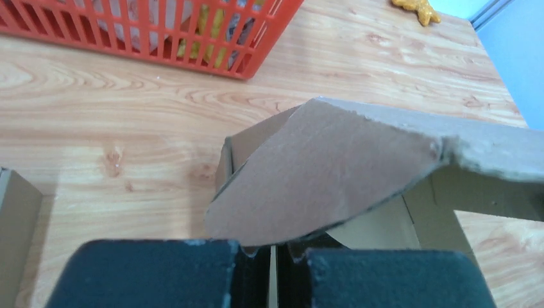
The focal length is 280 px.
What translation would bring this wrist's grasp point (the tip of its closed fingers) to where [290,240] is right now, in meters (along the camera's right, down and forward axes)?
(0.005, 0.004, -0.078)

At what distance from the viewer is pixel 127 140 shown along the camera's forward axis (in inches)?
11.29

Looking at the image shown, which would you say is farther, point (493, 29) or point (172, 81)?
point (493, 29)

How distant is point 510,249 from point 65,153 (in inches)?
23.51

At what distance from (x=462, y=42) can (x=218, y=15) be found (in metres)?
0.656

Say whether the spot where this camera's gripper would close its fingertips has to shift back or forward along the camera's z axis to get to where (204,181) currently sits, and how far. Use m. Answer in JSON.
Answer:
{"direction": "forward", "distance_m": 0.148}

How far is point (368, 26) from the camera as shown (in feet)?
1.770

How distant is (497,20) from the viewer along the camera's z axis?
28.02 inches

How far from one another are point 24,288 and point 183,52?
10.22 inches

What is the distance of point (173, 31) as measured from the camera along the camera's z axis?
0.917 ft

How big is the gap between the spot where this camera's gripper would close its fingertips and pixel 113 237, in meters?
0.184

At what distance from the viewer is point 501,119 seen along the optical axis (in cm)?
57.2

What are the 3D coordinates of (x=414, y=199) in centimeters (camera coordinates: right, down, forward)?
(15.9, 5.0, 31.9)

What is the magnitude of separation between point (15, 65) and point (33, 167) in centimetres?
11.6

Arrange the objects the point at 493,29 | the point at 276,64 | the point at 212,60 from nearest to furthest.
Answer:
the point at 212,60 → the point at 276,64 → the point at 493,29

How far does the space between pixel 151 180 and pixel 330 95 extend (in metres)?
0.277

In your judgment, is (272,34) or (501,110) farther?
(501,110)

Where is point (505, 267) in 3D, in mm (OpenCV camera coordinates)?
(333, 162, 399)

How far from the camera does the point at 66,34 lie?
0.916 feet

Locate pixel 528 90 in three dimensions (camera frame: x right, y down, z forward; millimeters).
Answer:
(592, -155, 643)

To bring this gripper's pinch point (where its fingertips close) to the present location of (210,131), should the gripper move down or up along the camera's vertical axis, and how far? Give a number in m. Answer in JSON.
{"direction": "up", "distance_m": 0.047}

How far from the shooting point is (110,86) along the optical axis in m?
0.305

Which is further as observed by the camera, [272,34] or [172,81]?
[172,81]

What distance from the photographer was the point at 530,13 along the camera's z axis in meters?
0.649

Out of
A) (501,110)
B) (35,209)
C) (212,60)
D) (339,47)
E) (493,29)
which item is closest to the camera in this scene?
(35,209)

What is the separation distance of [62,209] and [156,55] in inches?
7.33

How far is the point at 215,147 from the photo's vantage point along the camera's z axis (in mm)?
318
